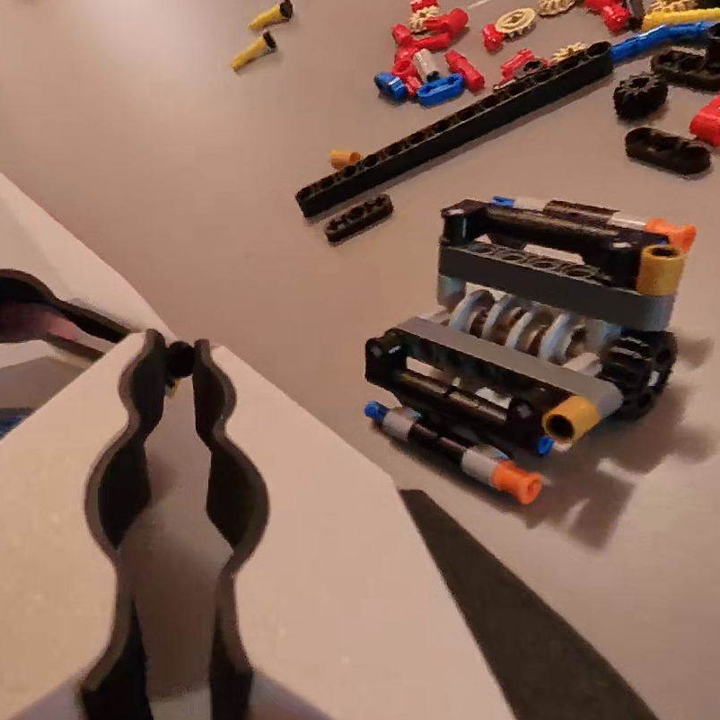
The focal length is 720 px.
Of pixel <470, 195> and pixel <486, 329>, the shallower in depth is pixel <486, 329>.
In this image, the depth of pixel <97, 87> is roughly 0.401 meters.
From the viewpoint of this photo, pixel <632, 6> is 0.269 meters away.
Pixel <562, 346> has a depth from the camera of 0.179 meters.
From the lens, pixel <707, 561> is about 0.159 meters away.
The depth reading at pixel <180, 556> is 0.192 meters.
